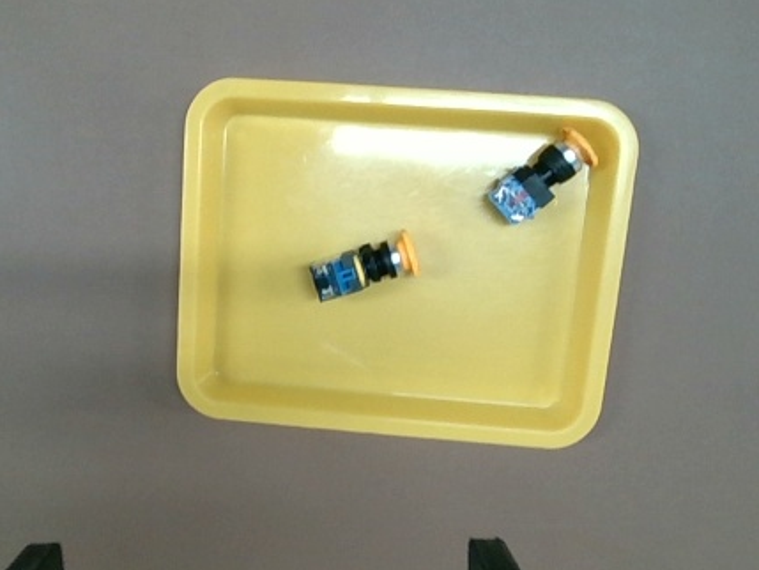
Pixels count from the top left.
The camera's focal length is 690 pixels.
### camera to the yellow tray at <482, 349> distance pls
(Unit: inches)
21.7 inches, roughly.

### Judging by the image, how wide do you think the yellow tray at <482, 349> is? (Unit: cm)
The yellow tray at <482, 349>: about 33.0 centimeters.

